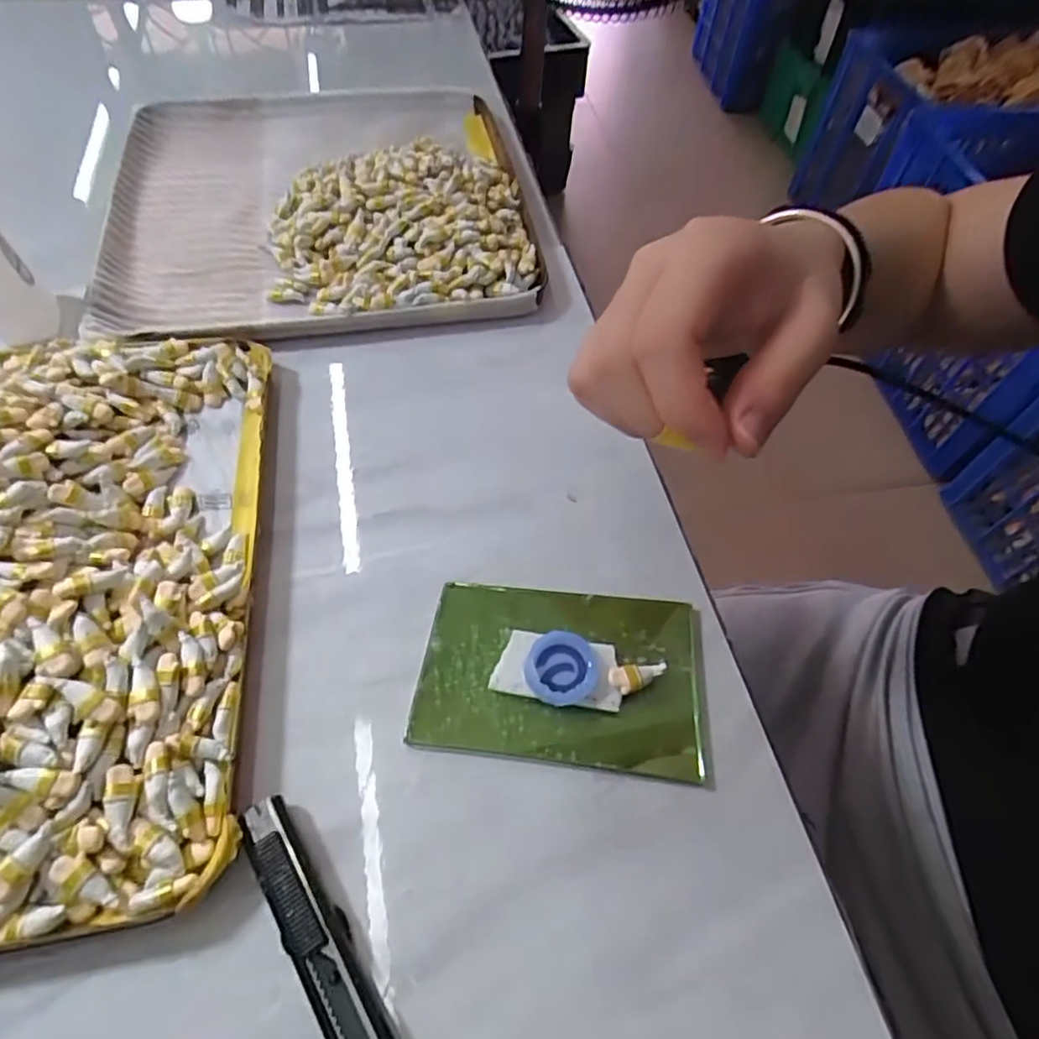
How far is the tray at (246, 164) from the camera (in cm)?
38.0
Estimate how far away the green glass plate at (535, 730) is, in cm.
23.6
